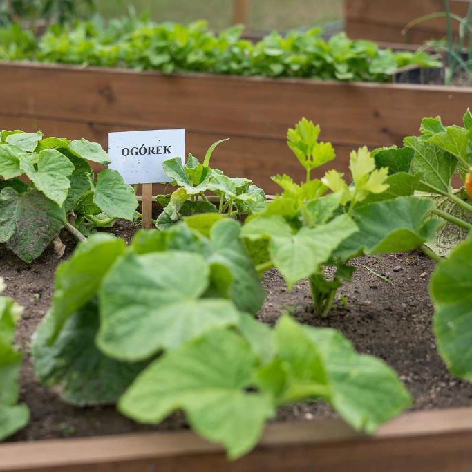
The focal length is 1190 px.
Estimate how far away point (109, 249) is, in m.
1.26
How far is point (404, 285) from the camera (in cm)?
166.1
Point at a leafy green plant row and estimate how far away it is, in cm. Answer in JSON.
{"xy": [198, 50], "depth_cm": 279.6}
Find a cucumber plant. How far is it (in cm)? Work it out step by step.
Pixel: (197, 338)
Edges: (55, 296), (409, 403)
Span in pixels = sqrt((409 - 55)**2 + (403 - 296)**2) = 370 px
Real span ~ 38.1 cm
Distance from the camera = focal length * real span / span in pixels = 1190 * 38.1 / 370 = 122.5 cm
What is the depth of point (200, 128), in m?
2.83
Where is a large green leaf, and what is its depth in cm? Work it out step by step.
Pixel: (205, 391)
Edges: (137, 379), (273, 406)
Span in pixels = sqrt((273 - 137)**2 + (406 - 379)**2) = 139 px
Real span ~ 13.7 cm
Distance from the camera = focal length * real span / span in pixels = 1190 * 13.7 / 139 = 117.3 cm
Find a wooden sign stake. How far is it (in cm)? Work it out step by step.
Pixel: (147, 206)
Edges: (146, 229), (147, 183)
Span in pixels = sqrt((147 - 146)**2 + (229 - 183)**2) = 46 px
Real span ~ 6.6 cm
Distance from the camera = focal length * real span / span in pixels = 1190 * 6.6 / 46 = 170.7 cm
